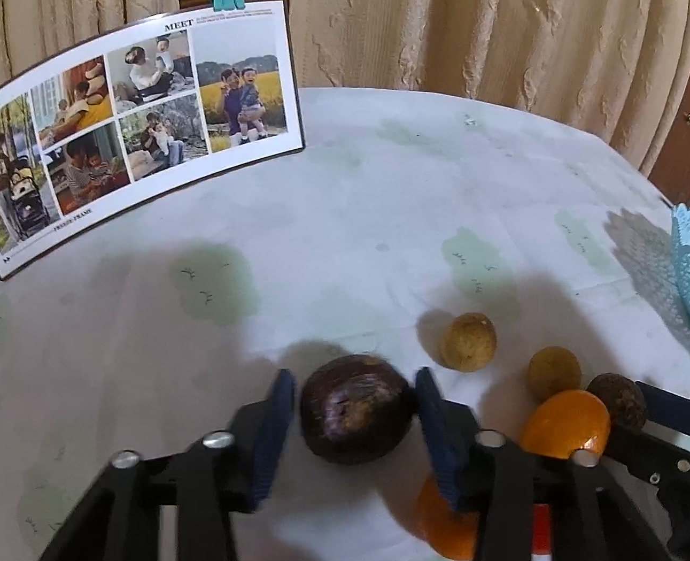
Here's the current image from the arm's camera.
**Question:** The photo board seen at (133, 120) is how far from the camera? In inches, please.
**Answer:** 7 in

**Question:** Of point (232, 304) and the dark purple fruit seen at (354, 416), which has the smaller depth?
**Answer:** The dark purple fruit seen at (354, 416)

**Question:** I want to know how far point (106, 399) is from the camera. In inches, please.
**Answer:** 5 in

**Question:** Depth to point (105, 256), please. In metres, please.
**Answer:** 0.18 m

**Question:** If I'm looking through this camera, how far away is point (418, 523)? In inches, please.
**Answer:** 4 in

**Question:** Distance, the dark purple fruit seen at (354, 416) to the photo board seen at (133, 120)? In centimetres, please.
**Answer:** 24 cm

